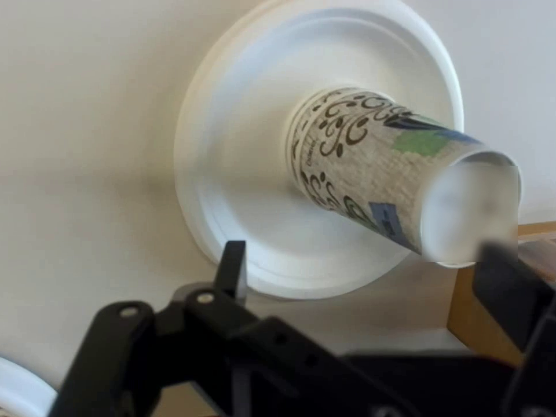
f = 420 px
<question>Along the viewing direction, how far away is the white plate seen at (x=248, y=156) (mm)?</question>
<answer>301 mm</answer>
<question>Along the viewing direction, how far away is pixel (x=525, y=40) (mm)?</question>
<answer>344 mm</answer>
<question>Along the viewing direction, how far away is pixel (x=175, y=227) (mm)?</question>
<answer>301 mm</answer>
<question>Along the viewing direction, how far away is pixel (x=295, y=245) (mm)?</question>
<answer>338 mm</answer>
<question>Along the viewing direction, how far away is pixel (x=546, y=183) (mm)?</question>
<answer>409 mm</answer>
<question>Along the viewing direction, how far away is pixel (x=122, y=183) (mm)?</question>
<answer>280 mm</answer>
